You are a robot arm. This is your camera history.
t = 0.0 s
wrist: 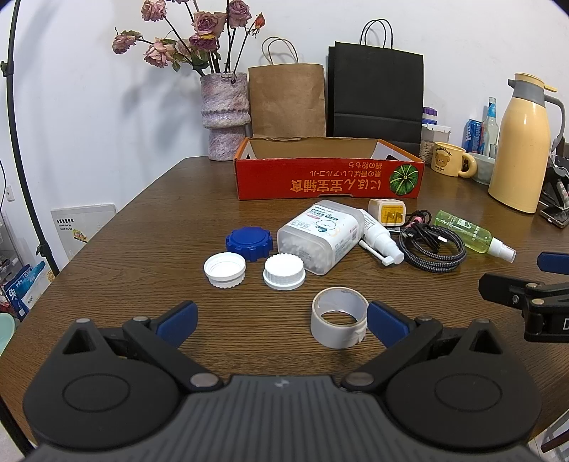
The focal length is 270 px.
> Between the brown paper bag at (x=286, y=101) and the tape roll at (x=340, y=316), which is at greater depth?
The brown paper bag.
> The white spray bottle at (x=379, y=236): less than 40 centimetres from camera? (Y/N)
Y.
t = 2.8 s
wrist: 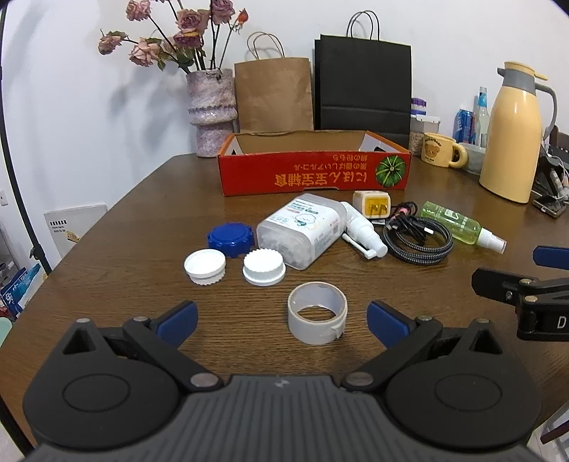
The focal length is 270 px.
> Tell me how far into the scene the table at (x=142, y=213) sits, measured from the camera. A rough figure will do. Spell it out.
Forty centimetres.
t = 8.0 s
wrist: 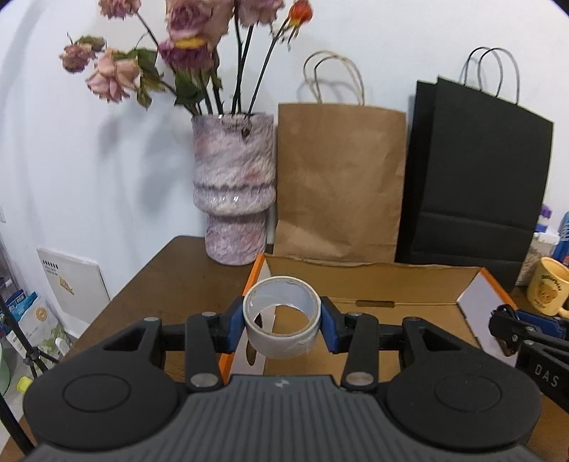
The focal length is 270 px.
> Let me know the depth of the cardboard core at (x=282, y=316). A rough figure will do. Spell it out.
Thirty-three centimetres.
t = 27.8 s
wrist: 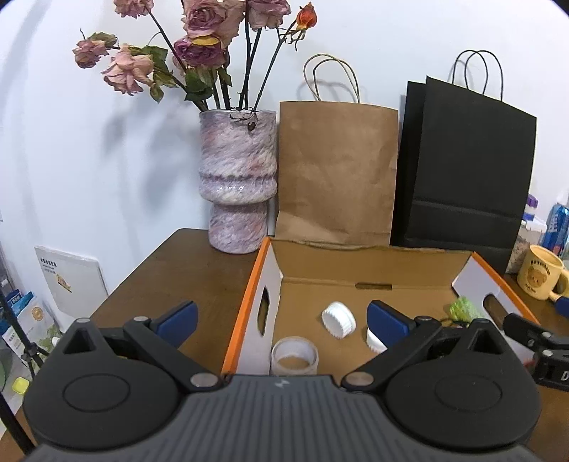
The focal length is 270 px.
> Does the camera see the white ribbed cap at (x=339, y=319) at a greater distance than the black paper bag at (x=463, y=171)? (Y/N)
N.
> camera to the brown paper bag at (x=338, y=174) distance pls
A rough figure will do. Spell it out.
Forty-two centimetres.
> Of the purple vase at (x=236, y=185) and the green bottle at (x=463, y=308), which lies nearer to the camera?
The green bottle.
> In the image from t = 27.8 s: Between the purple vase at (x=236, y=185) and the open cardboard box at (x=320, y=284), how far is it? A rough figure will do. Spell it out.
Nineteen centimetres.
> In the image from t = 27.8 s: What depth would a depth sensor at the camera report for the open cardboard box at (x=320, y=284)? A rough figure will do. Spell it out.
Thirty-eight centimetres.
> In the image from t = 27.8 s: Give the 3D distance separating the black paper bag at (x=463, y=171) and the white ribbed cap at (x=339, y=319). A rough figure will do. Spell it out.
Thirty-one centimetres.
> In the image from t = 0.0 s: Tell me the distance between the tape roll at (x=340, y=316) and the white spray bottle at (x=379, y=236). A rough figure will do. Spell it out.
Eleven centimetres.
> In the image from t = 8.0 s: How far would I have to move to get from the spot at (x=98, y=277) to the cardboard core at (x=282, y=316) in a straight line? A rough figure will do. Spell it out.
Sixty-eight centimetres.
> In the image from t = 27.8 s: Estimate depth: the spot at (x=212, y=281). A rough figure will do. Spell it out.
Thirty-eight centimetres.
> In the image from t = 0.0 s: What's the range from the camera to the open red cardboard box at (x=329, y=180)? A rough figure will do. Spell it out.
Forty-two centimetres.
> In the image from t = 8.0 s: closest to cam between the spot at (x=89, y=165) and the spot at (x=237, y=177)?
The spot at (x=237, y=177).
